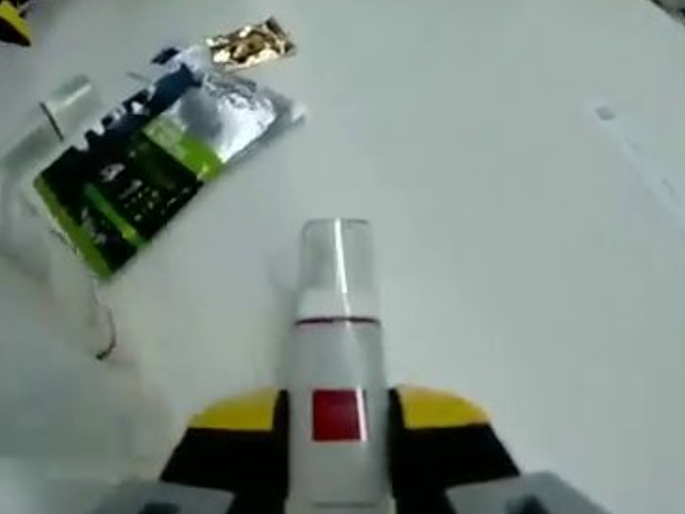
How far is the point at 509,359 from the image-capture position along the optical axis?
0.533 ft

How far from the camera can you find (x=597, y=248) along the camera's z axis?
0.19m

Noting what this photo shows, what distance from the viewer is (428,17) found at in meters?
0.32

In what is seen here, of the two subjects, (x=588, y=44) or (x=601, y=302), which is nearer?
(x=601, y=302)

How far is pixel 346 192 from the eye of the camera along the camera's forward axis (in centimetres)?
20.6

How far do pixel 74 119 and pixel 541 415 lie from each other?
0.34 m

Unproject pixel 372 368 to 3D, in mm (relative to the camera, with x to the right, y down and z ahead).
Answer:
(8, 31, 107)

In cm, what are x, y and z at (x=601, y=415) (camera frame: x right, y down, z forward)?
(12.1, 7.9, 14.6)

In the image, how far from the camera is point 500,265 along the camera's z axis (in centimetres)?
18.6

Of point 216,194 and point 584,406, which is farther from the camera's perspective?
point 216,194

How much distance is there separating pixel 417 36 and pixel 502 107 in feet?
0.35

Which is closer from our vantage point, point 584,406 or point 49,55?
point 584,406

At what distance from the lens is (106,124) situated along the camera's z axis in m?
0.23

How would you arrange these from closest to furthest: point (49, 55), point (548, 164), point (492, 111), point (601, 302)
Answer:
point (601, 302) → point (548, 164) → point (492, 111) → point (49, 55)

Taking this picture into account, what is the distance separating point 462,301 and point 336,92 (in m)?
0.16

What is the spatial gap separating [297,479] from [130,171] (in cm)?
19.4

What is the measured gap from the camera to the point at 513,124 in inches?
9.45

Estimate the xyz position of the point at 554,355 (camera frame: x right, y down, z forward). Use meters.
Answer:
(0.099, 0.049, 0.163)

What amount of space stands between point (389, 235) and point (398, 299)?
1.35 inches

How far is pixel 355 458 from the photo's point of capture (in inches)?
3.66

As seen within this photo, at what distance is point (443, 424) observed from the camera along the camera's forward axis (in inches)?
3.51

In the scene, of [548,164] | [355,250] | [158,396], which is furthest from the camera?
[548,164]

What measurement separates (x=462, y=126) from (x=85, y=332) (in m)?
0.23
